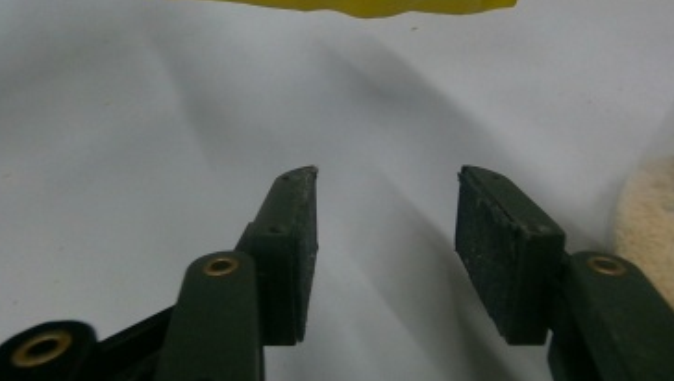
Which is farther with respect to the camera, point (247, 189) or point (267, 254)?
point (247, 189)

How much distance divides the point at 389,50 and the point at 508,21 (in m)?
0.05

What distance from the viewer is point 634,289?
0.06 metres

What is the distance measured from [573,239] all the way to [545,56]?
0.08 m

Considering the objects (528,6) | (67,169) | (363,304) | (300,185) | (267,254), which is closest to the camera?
(267,254)

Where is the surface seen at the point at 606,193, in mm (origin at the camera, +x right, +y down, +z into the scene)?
(82, 1, 117)

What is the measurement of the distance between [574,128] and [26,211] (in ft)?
0.74

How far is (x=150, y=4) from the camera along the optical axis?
0.26m

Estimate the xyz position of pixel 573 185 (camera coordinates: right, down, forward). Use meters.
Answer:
(0.074, -0.001, 0.122)

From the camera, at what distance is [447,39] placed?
0.563 feet

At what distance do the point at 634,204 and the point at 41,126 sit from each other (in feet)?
0.87

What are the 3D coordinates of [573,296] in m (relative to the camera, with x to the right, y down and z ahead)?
(0.038, 0.017, 0.062)

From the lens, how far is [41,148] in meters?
0.20

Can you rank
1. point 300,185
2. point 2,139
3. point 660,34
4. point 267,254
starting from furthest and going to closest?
point 2,139 > point 660,34 > point 300,185 > point 267,254

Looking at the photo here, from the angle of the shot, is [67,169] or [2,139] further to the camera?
[2,139]

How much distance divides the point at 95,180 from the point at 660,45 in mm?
235

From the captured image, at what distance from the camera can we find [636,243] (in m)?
0.10

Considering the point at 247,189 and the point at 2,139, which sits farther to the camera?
the point at 2,139

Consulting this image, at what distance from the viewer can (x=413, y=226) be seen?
12.9cm

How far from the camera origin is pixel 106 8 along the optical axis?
0.882 ft

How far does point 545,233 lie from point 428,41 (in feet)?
0.42

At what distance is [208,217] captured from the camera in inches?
6.06

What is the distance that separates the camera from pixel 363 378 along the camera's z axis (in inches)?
4.30
